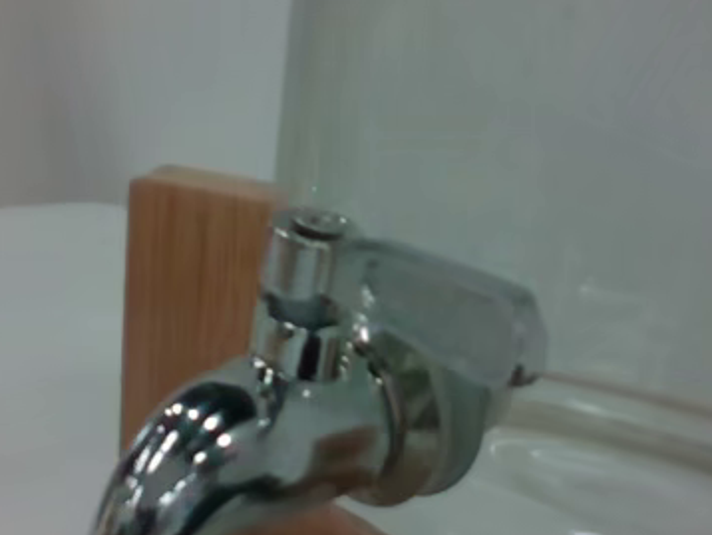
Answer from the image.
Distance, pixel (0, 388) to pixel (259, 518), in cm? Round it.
around 35 centimeters
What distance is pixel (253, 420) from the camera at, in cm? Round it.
around 18 centimeters
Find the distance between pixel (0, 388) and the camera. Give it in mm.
around 507 millimeters
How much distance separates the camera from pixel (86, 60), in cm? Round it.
around 76 centimeters
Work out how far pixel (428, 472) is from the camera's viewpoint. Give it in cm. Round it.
around 19 centimeters
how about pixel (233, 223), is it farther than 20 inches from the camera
nope
